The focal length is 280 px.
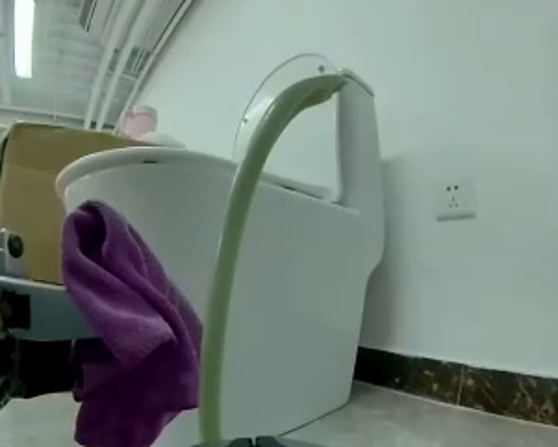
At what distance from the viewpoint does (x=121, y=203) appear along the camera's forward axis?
30.3cm

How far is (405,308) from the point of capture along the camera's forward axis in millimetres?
630

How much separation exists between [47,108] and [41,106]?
8.9cm

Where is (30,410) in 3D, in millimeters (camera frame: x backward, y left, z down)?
(-340, 498, 339)

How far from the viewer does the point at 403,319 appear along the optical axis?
62.5 cm

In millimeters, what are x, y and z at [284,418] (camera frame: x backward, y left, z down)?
(-386, -16, 318)

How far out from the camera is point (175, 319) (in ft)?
0.521

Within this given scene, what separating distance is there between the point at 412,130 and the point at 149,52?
3058 mm

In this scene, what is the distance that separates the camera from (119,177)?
0.305 metres

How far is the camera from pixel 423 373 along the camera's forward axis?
0.550m

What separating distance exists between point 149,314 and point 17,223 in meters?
0.628

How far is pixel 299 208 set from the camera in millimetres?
433

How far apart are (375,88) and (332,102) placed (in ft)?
1.090

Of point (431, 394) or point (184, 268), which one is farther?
point (431, 394)

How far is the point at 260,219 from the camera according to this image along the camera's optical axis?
0.381m

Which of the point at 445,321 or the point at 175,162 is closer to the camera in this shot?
the point at 175,162

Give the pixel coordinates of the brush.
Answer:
[230, 275]

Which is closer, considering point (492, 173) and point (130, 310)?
point (130, 310)
